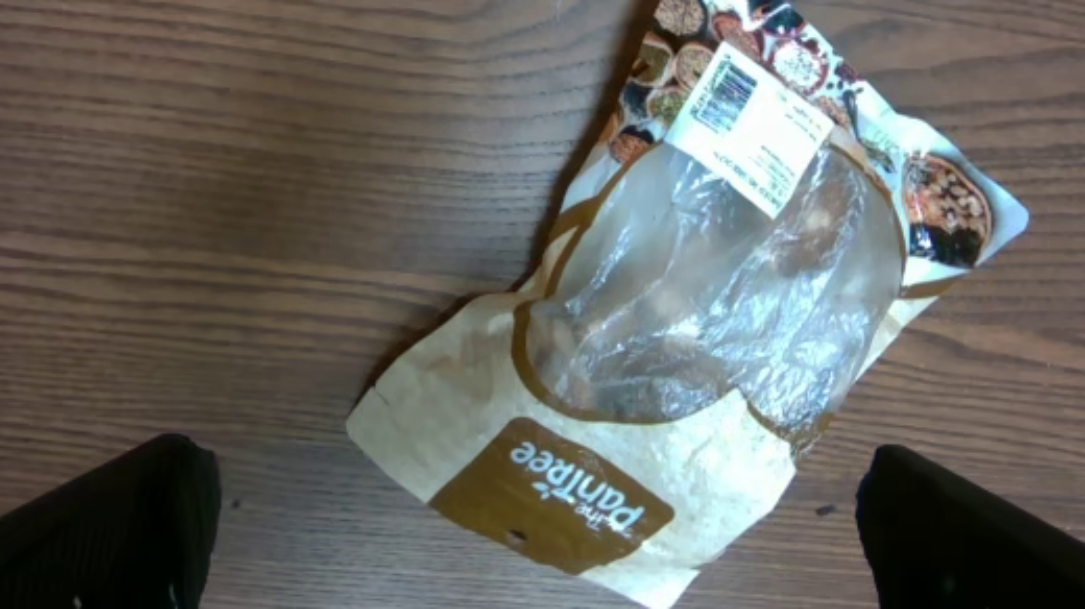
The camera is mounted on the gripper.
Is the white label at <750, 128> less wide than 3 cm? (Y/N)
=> N
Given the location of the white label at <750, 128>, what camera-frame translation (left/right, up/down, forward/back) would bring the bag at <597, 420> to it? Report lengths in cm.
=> 4.8 to the right, 9.5 up, 0.5 back
